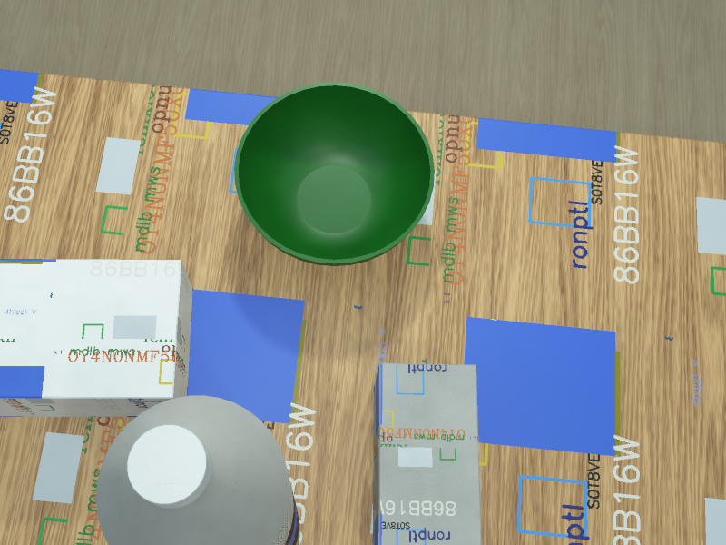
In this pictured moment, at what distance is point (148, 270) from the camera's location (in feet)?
2.150

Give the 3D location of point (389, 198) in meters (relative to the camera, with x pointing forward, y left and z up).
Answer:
(0.740, -0.021, 0.057)

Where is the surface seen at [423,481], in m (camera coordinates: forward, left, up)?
(0.601, -0.038, -0.131)

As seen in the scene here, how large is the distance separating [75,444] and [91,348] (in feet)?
0.279

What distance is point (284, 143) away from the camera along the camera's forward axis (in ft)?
2.426

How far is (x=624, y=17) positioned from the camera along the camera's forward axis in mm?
1642

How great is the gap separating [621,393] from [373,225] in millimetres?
222

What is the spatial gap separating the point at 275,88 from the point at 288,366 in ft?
3.108

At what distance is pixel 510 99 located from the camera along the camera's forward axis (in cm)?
158.0

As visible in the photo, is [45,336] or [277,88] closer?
[45,336]

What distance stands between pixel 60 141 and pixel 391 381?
1.107 ft

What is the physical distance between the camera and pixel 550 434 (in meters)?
0.692

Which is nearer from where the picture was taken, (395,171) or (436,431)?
(436,431)

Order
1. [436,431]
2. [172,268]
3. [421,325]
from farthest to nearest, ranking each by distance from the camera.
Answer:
1. [421,325]
2. [172,268]
3. [436,431]

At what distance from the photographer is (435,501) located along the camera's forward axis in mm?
597

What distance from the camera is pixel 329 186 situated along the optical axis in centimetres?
74.7

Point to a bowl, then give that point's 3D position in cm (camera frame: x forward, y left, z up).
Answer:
(334, 173), at (75.0, 2.2, 7.7)

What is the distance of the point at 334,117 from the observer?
74.2 centimetres
